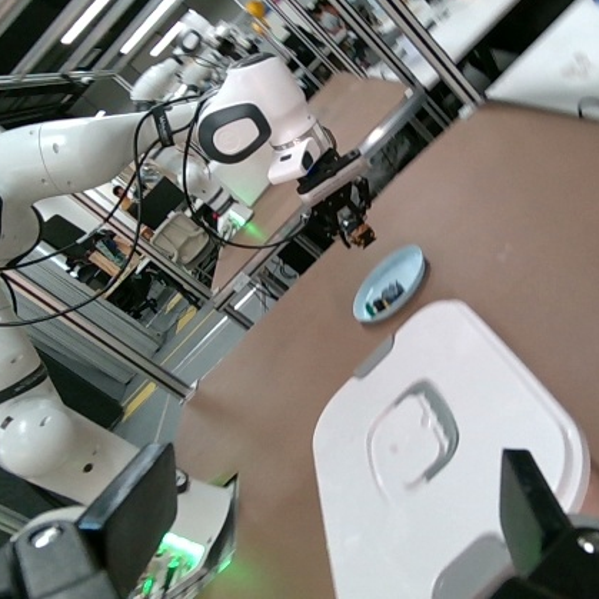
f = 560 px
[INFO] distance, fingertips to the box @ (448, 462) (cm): 32.1
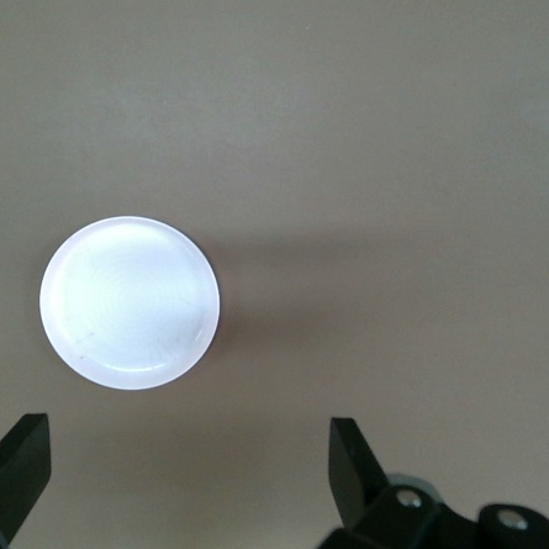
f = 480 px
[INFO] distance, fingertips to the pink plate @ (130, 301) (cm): 36.0
